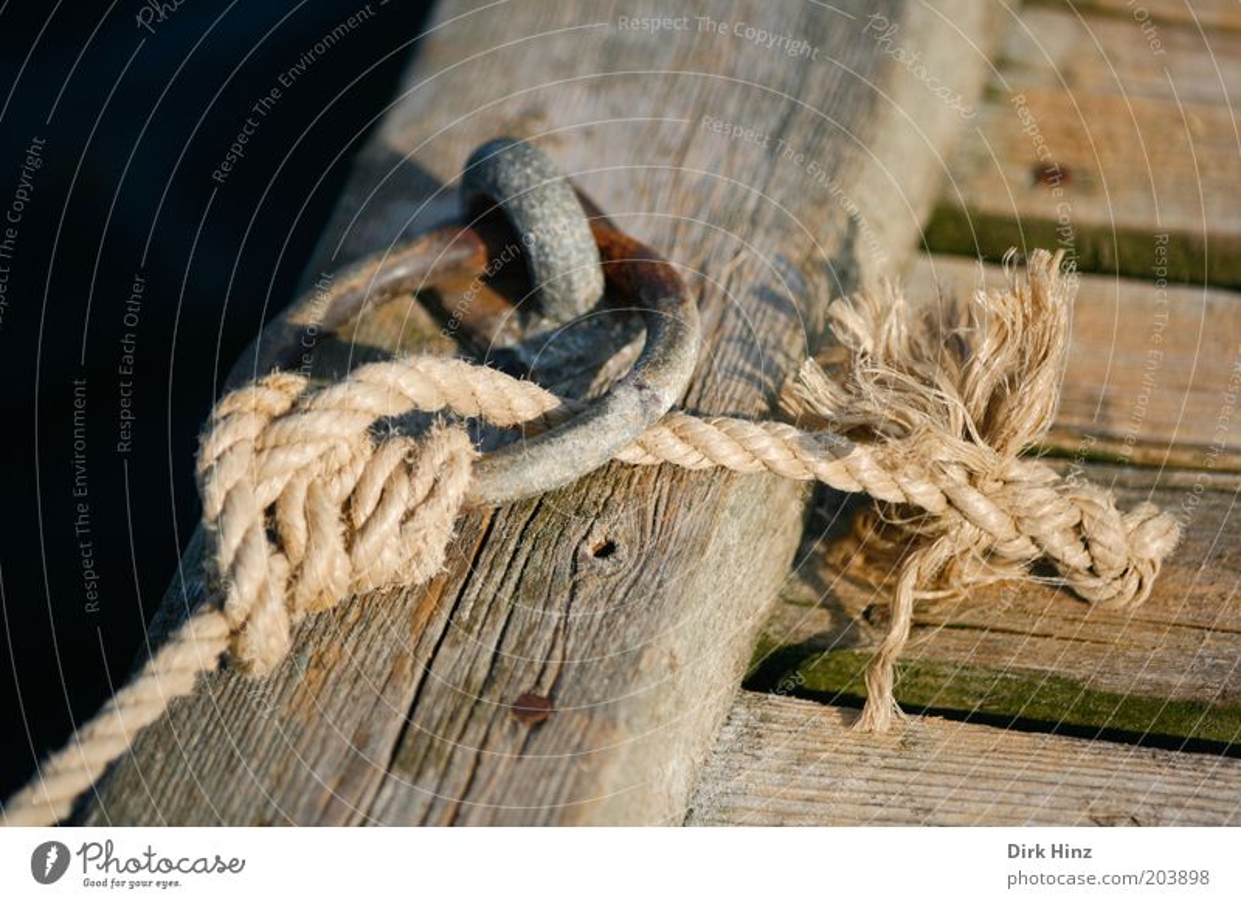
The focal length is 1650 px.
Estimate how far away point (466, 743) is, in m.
0.383
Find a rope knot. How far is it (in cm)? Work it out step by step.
Pixel: (971, 452)
Endpoints: (892, 294), (1088, 601)
Apparent size = √((1088 − 892)² + (601 − 294)²) = 364 px
Actual size ≈ 9.5 cm
Depth = focal length × actual size / apparent size = 1650 × 9.5 / 364 = 43.1 cm
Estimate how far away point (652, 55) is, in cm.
54.7
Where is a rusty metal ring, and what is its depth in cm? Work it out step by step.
Pixel: (472, 261)
Endpoints: (295, 303), (686, 377)
Apparent size = √((686 − 295)² + (377 − 303)²) = 398 px
Actual size ≈ 10.5 cm
Depth = focal length × actual size / apparent size = 1650 × 10.5 / 398 = 43.5 cm
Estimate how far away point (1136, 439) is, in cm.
47.9
